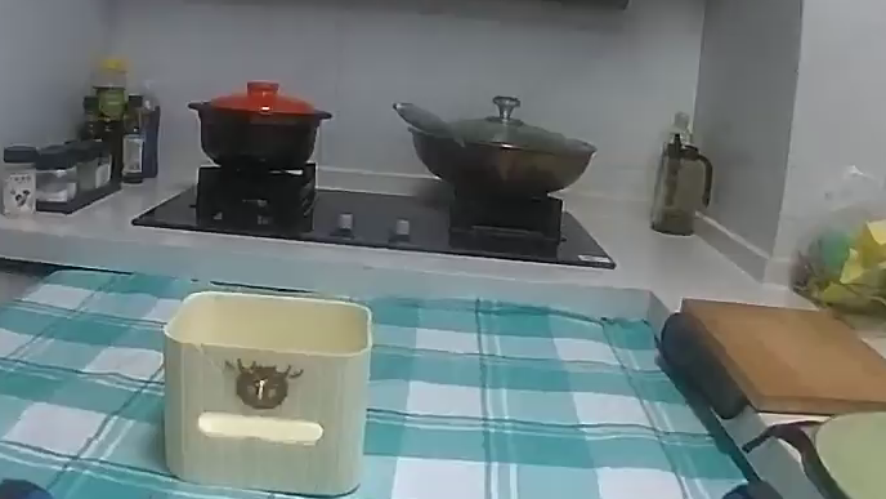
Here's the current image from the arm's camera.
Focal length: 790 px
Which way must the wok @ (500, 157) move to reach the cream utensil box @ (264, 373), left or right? left
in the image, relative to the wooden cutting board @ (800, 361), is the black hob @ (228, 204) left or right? left
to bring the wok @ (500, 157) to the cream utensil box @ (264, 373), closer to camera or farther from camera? closer
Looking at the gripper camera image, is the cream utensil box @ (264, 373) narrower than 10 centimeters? no
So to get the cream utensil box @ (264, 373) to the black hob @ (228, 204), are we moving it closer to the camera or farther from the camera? farther
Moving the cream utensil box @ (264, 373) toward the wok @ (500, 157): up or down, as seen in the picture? up
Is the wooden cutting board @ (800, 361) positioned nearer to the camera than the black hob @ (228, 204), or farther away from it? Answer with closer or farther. closer
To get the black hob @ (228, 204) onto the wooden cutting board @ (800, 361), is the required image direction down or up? down
